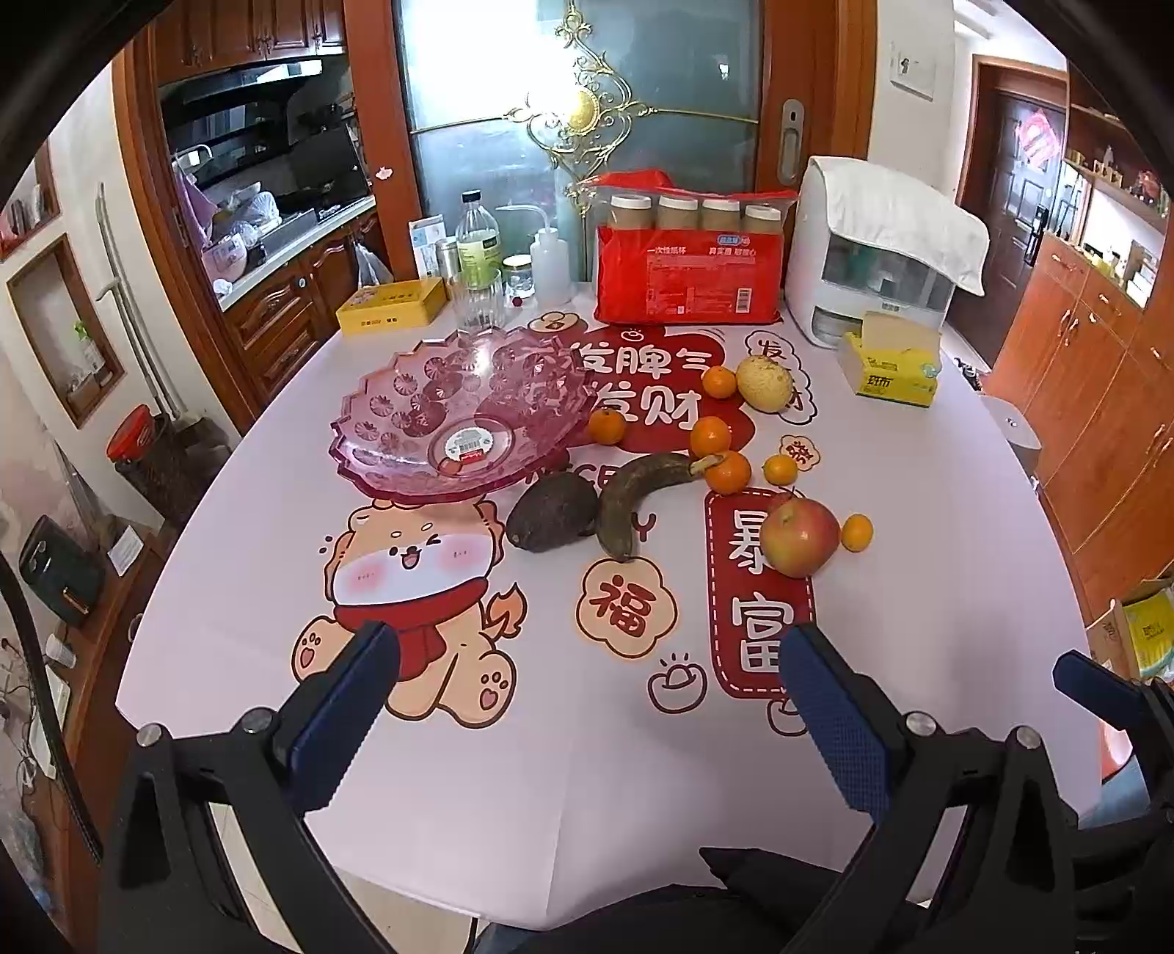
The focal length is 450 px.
1. Before grasping, the arm should get the red apple at column 800, row 531 into the image centre. Should the camera yaw left or right?
Right.
2. In photo terms, if a rope tied to the red apple at column 800, row 531 is pulled rightwards, does the red apple at column 800, row 531 move away from the centre or toward the centre?
Away from the centre.
